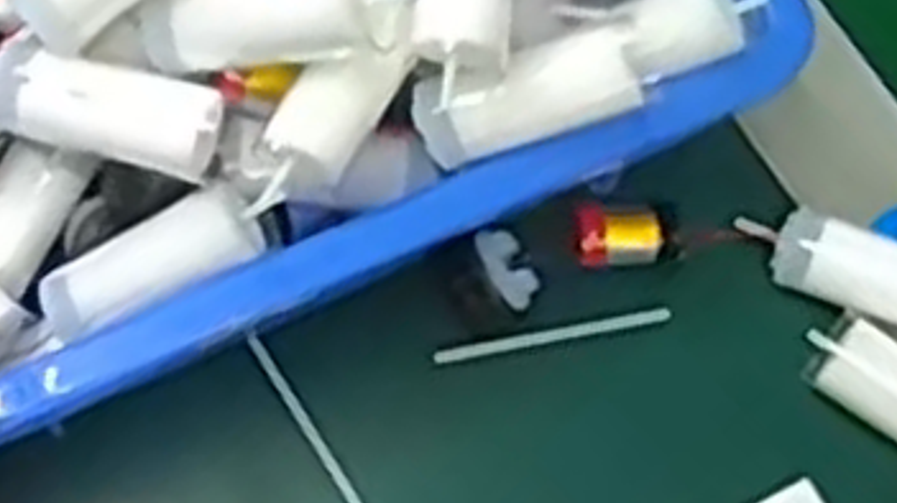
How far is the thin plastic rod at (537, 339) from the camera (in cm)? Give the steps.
Endpoints: (431, 359), (671, 314)
Real size ≈ 6.0 cm
Size in the image = √((671 − 431)² + (359 − 314)²) = 244 px
Focal length ≈ 1710 px
Depth = focal length × real size / size in the image = 1710 × 6.0 / 244 = 42.0 cm
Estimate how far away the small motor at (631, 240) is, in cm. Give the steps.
Endpoints: (573, 236), (676, 236)
Real size ≈ 2.6 cm
Size in the image = 676 − 573 = 103 px
Depth = focal length × real size / size in the image = 1710 × 2.6 / 103 = 43.2 cm
